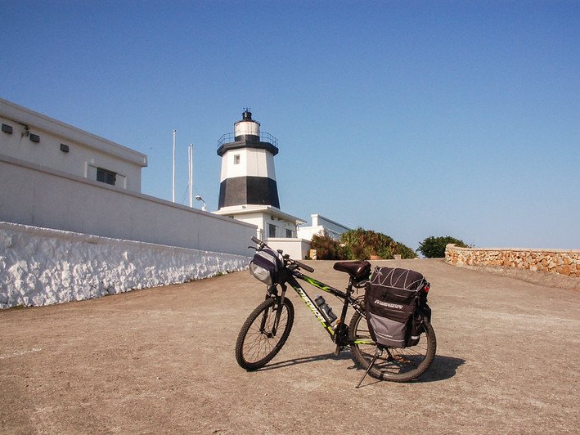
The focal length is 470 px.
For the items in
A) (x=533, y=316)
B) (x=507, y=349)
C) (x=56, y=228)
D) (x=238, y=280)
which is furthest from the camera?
(x=238, y=280)

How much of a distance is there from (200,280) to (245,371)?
37.2 feet

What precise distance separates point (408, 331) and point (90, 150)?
1664cm

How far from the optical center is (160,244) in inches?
604

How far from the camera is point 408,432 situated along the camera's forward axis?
130 inches

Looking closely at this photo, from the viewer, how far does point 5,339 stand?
633 cm

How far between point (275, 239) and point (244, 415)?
24.4 meters

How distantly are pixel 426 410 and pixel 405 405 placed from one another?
19 cm

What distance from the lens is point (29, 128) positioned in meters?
15.8

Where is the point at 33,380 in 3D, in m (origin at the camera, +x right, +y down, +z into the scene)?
(-2.31, 1.48, 4.36)

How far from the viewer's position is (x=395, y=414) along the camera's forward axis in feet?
11.9

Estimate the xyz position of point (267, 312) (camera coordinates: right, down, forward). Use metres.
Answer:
(-0.23, 0.98, 4.90)

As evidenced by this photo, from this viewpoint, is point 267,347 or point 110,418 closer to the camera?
point 110,418

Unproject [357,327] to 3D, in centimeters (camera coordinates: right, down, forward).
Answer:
(70, 114, 490)

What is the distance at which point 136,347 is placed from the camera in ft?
19.1

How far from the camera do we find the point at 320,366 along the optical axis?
5040mm

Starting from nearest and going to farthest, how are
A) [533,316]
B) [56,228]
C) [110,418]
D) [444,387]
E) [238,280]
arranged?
1. [110,418]
2. [444,387]
3. [533,316]
4. [56,228]
5. [238,280]

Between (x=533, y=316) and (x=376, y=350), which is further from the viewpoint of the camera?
(x=533, y=316)

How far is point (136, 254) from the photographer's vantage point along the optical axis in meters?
13.5

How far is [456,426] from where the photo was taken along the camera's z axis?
3389 millimetres

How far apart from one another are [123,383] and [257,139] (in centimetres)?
3653

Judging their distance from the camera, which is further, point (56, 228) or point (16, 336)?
point (56, 228)

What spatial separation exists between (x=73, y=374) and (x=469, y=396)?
3637 mm
